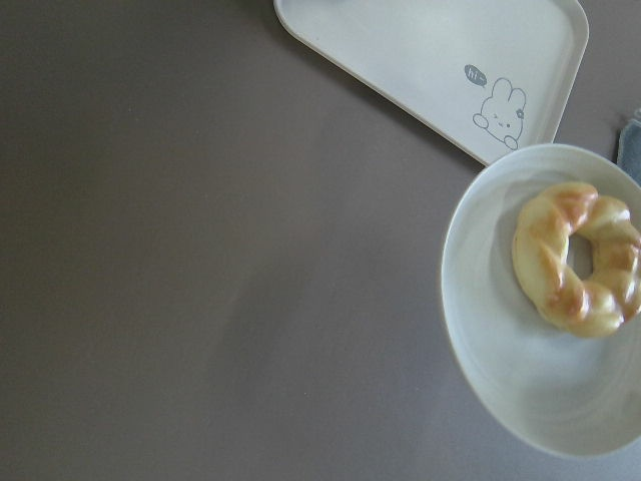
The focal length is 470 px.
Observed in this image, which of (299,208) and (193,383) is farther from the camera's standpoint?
(299,208)

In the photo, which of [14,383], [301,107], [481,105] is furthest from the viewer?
[481,105]

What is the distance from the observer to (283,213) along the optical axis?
1.238 ft

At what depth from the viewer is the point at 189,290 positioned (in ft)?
1.144

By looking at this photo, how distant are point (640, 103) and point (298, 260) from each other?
1.503 feet

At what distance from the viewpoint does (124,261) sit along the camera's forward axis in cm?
33.3

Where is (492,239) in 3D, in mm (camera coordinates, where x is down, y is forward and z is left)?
(-2, 268, -98)

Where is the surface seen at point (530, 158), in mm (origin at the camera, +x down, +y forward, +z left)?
(-49, 270, -121)

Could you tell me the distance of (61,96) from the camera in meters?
0.322

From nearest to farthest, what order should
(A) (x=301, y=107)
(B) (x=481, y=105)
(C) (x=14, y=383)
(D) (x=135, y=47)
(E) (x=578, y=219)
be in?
(E) (x=578, y=219) → (C) (x=14, y=383) → (D) (x=135, y=47) → (A) (x=301, y=107) → (B) (x=481, y=105)

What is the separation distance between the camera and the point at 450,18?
443 mm

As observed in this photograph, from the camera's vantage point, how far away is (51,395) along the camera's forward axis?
31.4cm

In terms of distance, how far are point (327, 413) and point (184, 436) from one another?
0.372ft

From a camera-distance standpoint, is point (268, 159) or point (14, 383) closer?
point (14, 383)

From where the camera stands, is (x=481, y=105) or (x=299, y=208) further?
(x=481, y=105)

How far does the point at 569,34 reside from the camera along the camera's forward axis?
50.1 cm

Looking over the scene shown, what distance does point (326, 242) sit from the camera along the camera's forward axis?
1.280 feet

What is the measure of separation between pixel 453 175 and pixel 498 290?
7.71 inches

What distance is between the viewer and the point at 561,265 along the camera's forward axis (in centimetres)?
25.5

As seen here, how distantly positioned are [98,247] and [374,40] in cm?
28.5

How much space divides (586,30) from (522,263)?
379 millimetres

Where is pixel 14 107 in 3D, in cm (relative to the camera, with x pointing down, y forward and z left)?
(-9.1, 31.1, 20.6)

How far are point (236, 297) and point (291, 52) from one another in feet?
0.671
